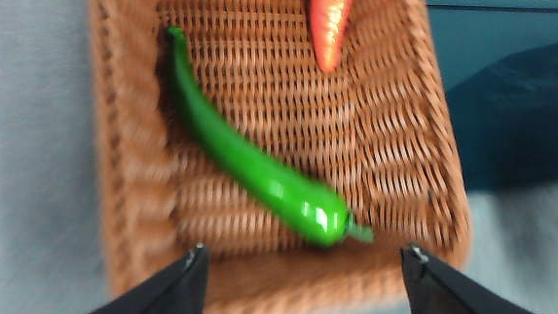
Q1. what's the side-to-side gap from the fingers to the green pepper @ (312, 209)
A1. Right by 0.3 centimetres

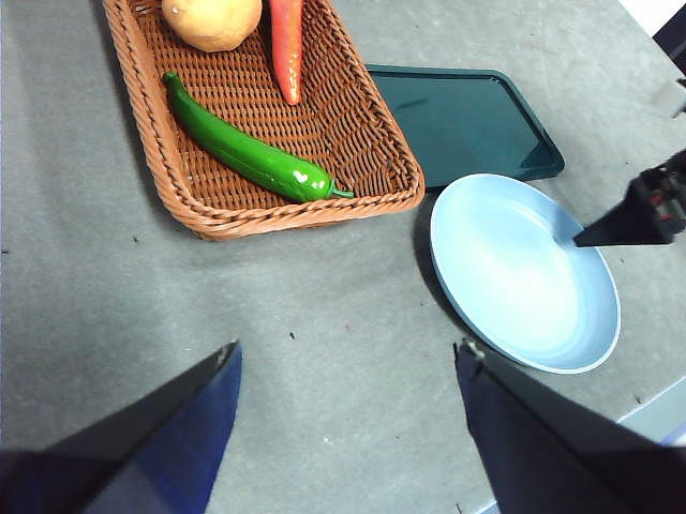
Q2. what's the side-to-side gap from the fingers to the brown wicker basket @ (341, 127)
A2. Left by 0.8 centimetres

